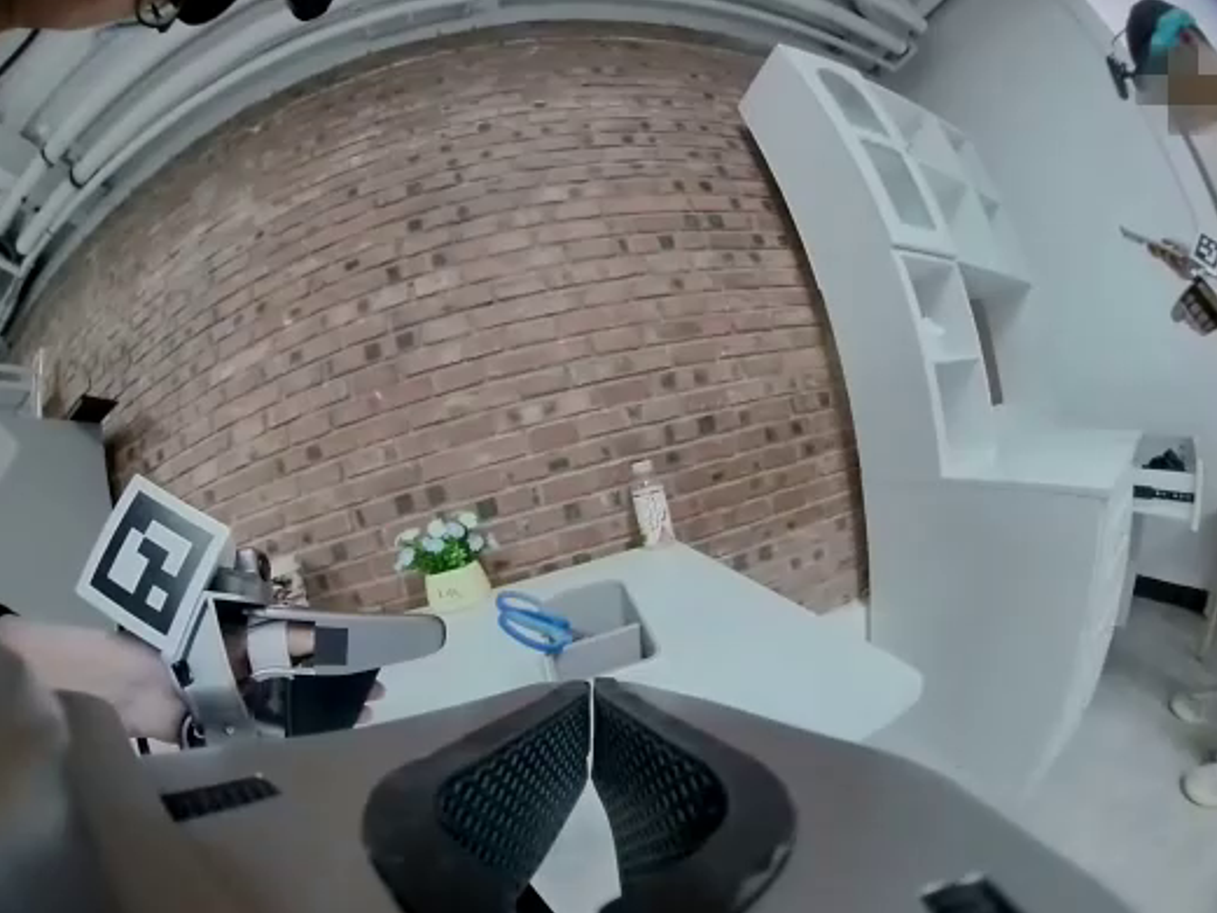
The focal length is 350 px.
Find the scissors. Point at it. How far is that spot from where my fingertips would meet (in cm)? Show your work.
Where the fingertips would meet: at (572, 673), depth ≈ 10.7 cm
Scissors: at (526, 622), depth ≈ 29.5 cm
Ahead = object depth − fingertip depth = 29.5 − 10.7 = 18.8 cm
Right of the fingertips ≈ -5.2 cm
Down from the fingertips ≈ 4.7 cm
Distance = √(ahead² + right² + down²) = √(18.8² + (-5.2)² + 4.7²) = 20.1 cm
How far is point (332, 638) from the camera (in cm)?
14.6
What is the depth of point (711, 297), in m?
0.768
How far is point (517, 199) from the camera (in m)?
0.676
